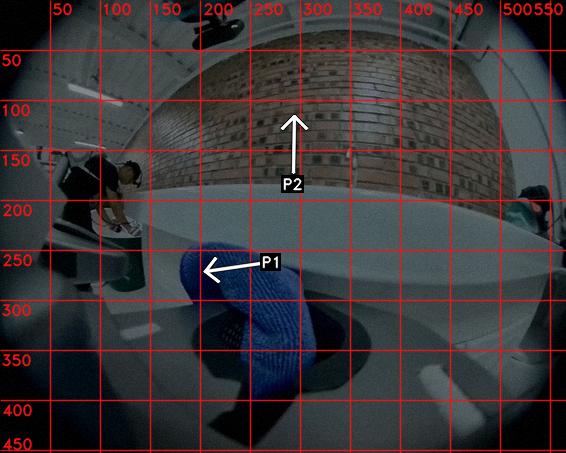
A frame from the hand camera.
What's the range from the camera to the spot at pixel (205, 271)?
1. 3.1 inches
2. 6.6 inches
1

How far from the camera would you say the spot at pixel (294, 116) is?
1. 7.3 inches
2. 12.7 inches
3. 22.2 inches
3

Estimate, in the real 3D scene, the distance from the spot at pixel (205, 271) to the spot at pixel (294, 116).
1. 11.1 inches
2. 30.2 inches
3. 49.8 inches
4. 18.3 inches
2

